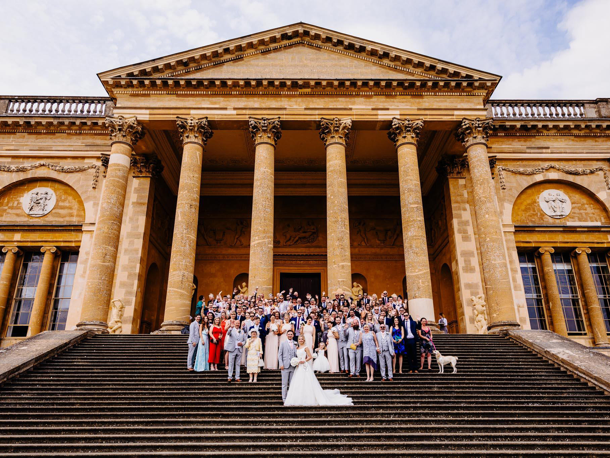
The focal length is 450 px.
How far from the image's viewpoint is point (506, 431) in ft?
25.5

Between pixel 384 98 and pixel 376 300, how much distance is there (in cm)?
943

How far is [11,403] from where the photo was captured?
9037 millimetres

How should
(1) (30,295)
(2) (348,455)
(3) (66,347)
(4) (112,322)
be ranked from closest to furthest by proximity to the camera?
(2) (348,455), (3) (66,347), (4) (112,322), (1) (30,295)

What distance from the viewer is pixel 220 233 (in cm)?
2570

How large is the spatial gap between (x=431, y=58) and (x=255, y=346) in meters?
14.6

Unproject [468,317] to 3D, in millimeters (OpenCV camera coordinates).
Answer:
(6848, 3701, 18797)

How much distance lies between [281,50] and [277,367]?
14298 mm

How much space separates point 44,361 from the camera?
11405 millimetres

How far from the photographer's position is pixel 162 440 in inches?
295

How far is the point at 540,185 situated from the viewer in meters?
21.7

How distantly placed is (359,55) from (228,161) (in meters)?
9.32

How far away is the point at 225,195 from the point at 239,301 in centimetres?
1424

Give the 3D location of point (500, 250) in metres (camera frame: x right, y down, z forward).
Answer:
(7.22, 0.81, 16.61)

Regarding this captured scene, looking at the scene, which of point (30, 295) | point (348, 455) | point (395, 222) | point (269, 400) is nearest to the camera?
point (348, 455)

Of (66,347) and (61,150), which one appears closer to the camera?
(66,347)

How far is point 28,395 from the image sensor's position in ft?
31.0

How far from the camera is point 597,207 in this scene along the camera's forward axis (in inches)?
838

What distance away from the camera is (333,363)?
10.9 metres

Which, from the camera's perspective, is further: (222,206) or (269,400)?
(222,206)

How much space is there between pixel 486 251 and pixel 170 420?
12835 millimetres

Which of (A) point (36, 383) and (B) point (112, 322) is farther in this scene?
(B) point (112, 322)

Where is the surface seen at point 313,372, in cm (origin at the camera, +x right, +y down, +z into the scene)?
(18, 297, 933)
